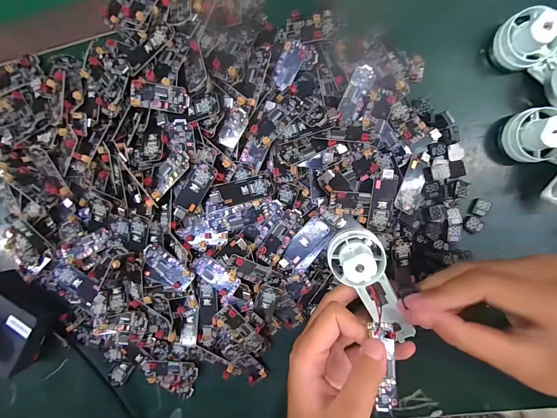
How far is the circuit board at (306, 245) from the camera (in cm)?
23.9
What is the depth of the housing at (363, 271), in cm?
20.4
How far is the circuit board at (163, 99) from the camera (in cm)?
22.2
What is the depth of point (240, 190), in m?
0.229
